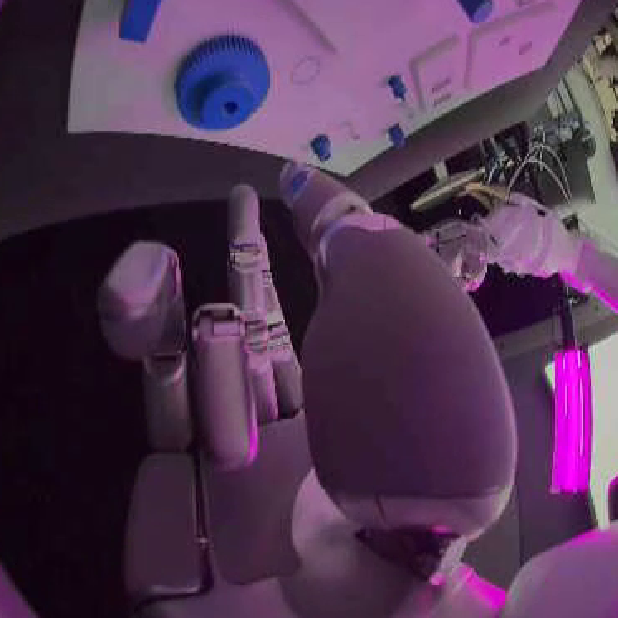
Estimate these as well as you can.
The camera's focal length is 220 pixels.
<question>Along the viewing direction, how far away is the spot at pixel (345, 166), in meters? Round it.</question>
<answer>0.35 meters</answer>
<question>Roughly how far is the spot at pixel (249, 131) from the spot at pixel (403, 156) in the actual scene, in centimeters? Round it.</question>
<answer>37 centimeters</answer>
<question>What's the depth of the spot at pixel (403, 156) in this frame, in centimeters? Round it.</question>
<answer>41 centimeters</answer>
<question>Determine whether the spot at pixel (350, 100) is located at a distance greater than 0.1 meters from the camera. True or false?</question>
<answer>true</answer>
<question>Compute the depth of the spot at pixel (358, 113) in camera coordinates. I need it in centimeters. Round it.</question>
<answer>21 centimeters</answer>
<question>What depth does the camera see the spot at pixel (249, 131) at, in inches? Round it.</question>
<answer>7 inches</answer>
